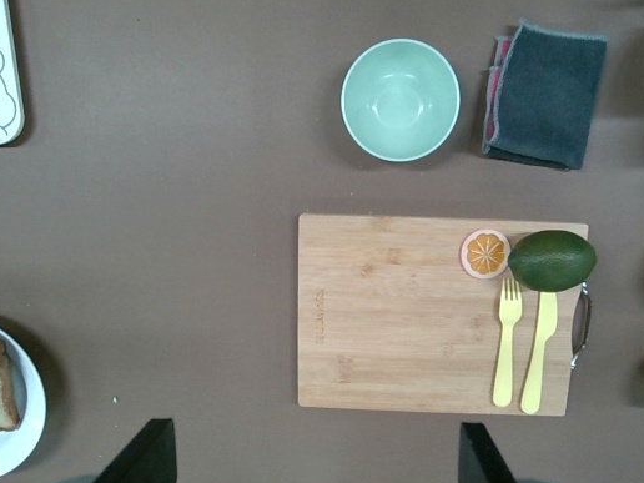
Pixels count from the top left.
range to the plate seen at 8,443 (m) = 0.63
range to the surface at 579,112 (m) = 0.50
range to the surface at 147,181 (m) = 0.58
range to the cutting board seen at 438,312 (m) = 0.55
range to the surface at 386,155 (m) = 0.51
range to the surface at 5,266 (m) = 0.62
